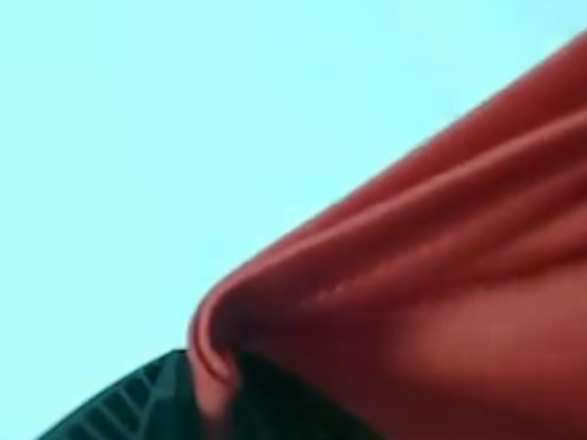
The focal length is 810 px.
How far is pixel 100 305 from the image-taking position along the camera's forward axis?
423 millimetres

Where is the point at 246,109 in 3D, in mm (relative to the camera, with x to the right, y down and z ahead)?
(-20, -46, 339)

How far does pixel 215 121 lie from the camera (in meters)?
0.346

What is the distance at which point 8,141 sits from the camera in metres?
0.377

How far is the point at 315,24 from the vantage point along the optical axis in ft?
1.027

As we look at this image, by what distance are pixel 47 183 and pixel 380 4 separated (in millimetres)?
182

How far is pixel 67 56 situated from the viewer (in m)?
0.345

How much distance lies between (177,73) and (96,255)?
0.379 ft

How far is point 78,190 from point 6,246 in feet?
0.206

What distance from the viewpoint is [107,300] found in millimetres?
420

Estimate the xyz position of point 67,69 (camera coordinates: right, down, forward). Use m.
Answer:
(-0.097, -0.065, 0.348)

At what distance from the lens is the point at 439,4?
0.298m

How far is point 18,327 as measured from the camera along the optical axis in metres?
0.449

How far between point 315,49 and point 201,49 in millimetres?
47

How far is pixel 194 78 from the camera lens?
13.29 inches

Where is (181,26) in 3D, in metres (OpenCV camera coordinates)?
(-0.045, -0.078, 0.326)
